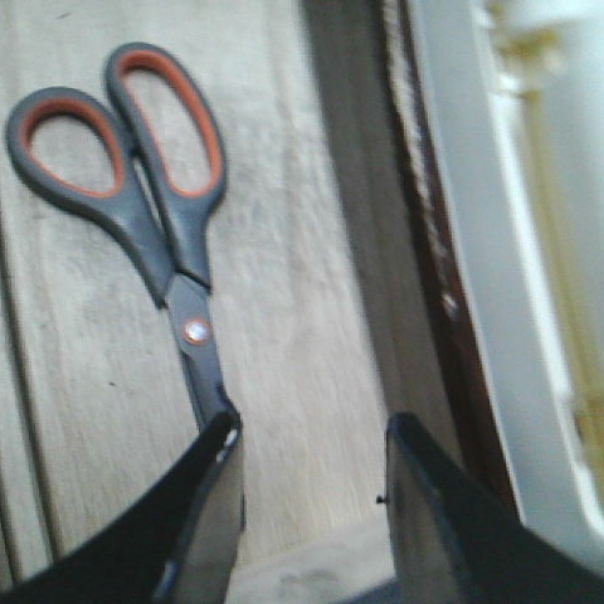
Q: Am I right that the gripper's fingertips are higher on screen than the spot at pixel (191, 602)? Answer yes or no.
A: Yes
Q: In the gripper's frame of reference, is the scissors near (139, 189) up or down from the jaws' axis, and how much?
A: 2.4cm up
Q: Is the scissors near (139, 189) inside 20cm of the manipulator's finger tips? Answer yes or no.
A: Yes
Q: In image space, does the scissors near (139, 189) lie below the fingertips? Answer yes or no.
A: No
